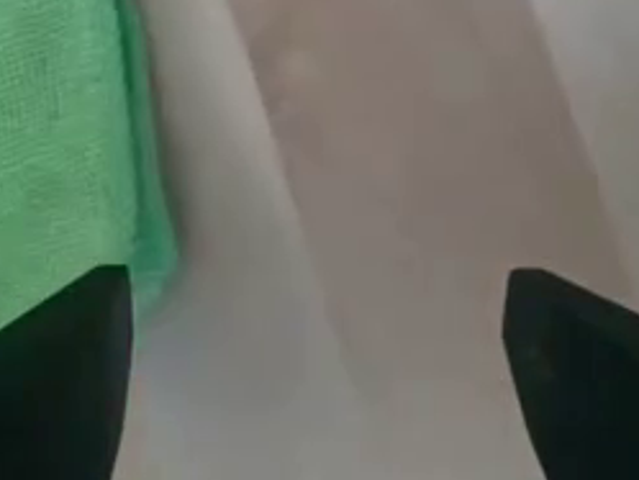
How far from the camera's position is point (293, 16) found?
0.146 metres

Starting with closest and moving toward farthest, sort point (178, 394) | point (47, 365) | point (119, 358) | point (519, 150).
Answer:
point (47, 365) → point (119, 358) → point (519, 150) → point (178, 394)

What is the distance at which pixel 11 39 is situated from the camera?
162 mm

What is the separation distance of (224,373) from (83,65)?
66 mm

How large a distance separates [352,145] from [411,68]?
0.054 ft

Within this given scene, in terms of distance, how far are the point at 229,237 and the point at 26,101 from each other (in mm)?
51

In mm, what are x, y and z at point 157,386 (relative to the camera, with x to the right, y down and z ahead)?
(-32, 28, 162)

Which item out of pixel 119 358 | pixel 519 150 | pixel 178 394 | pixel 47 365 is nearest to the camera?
pixel 47 365

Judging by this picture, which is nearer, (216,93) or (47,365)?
(47,365)

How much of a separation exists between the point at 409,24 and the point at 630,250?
5.1 cm

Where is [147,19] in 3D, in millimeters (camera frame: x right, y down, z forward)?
(-33, -42, 153)

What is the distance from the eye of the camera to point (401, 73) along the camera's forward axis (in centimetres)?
14.3

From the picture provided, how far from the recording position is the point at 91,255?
162 mm

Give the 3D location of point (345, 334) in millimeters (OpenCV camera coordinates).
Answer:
(4, 17, 151)

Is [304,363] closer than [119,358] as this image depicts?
No

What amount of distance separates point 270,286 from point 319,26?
4.7cm

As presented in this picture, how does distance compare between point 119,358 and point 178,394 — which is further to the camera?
point 178,394

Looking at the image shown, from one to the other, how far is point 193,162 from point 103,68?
1.04 inches

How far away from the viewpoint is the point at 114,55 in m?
0.156

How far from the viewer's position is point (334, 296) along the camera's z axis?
150 mm

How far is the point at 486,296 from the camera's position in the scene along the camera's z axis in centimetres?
14.4

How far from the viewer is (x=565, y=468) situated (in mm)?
94

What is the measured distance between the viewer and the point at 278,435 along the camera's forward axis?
15.7cm
